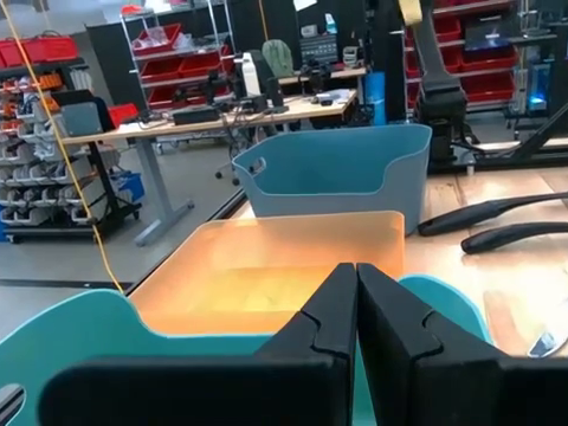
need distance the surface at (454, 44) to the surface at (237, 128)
2.64 metres.
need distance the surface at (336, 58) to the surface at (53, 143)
2.58 metres.
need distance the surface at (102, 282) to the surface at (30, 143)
1.21 metres.
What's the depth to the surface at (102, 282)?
2.42 metres.
